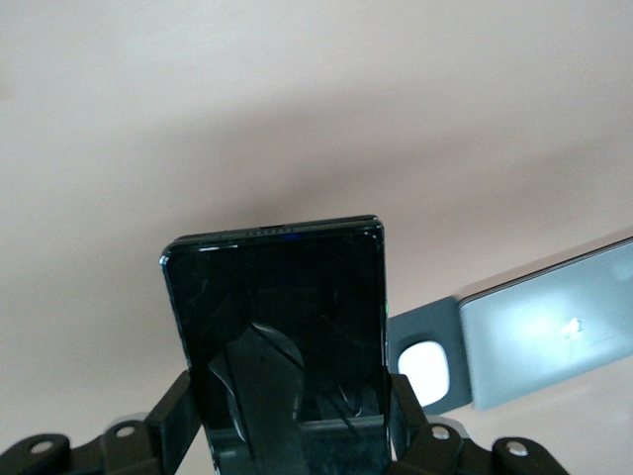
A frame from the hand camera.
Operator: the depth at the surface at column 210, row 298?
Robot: around 12.6 cm
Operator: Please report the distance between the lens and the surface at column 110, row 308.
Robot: around 40.0 cm
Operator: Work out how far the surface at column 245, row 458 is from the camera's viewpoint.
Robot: around 14.5 cm
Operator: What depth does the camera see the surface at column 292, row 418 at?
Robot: around 14.0 cm
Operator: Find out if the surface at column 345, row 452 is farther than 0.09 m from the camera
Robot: yes
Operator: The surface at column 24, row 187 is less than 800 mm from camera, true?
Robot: yes
